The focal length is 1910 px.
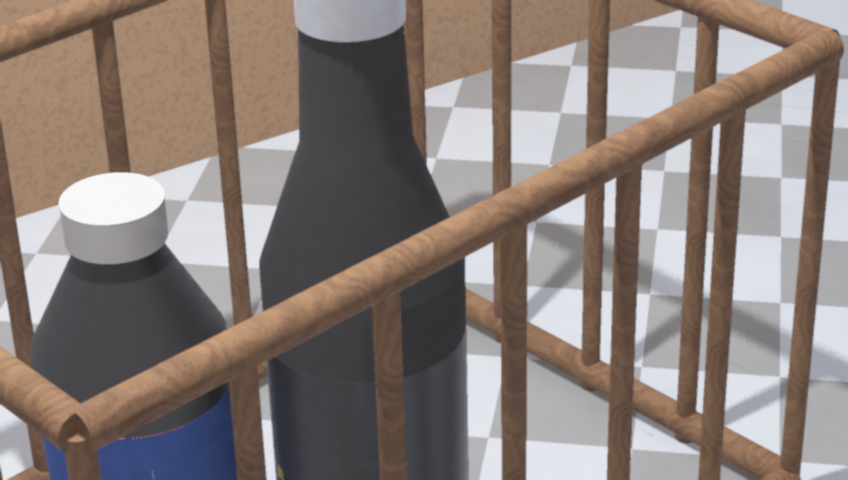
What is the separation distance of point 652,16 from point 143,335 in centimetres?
53.8

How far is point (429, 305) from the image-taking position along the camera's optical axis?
1.758 feet

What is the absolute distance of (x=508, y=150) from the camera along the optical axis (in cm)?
71.8

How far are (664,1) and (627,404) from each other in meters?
0.138

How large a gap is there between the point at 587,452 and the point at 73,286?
22.8 cm

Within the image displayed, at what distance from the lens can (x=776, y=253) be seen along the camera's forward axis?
2.674ft

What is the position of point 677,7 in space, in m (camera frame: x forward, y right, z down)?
(0.621, 0.082, -0.076)

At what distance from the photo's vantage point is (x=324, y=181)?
1.719ft

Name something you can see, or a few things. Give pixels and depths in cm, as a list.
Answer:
- bottle [131,330]: 54.7 cm

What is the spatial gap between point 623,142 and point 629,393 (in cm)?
8.7

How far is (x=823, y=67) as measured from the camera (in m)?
0.579

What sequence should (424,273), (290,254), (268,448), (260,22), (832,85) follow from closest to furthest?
(424,273), (290,254), (832,85), (268,448), (260,22)

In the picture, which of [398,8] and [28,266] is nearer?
[398,8]

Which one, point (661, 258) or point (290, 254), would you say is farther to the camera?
point (661, 258)

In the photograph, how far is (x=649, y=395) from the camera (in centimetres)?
70.8

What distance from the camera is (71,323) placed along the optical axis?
0.550m

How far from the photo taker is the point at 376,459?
0.555m

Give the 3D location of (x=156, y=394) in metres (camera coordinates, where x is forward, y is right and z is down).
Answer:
(0.431, -0.060, 0.035)
